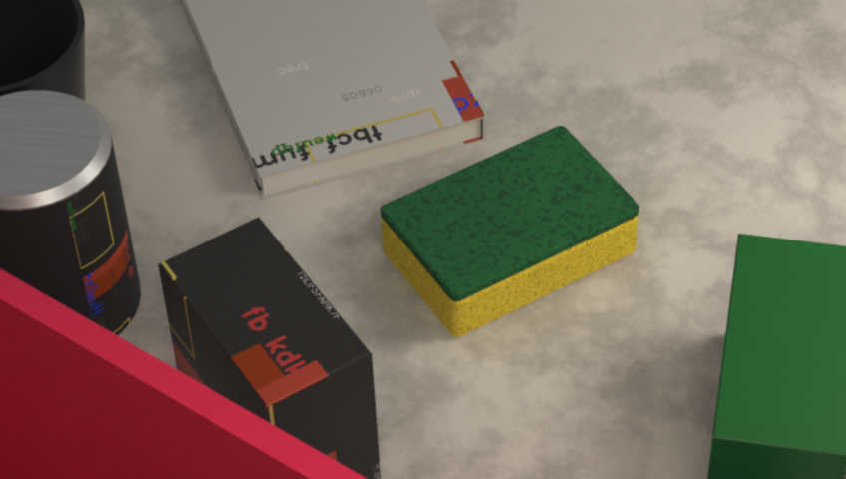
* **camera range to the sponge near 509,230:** 97.3 cm
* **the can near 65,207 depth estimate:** 89.6 cm
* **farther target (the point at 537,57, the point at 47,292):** the point at 537,57
